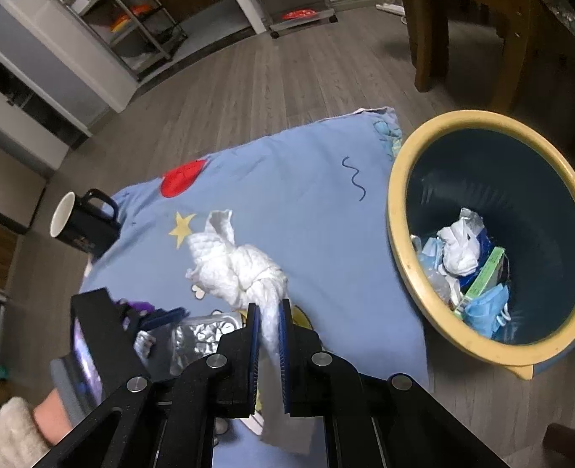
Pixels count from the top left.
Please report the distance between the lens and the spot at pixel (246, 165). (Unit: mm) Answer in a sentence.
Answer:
From where the picture was taken, the spot at pixel (246, 165) is about 330 mm away.
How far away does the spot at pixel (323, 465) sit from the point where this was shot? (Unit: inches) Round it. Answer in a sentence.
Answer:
The distance from the camera to the spot at pixel (323, 465) is 6 in.
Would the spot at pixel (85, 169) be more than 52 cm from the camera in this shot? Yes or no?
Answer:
Yes.
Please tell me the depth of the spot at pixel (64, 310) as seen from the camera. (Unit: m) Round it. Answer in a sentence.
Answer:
The depth of the spot at pixel (64, 310) is 0.79 m.
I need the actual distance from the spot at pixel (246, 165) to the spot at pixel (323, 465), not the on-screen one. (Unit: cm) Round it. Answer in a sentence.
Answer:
Going straight from the spot at pixel (246, 165) to the spot at pixel (323, 465) covers 35 cm.
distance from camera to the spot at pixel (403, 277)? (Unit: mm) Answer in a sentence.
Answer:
The spot at pixel (403, 277) has a depth from the camera of 188 mm.
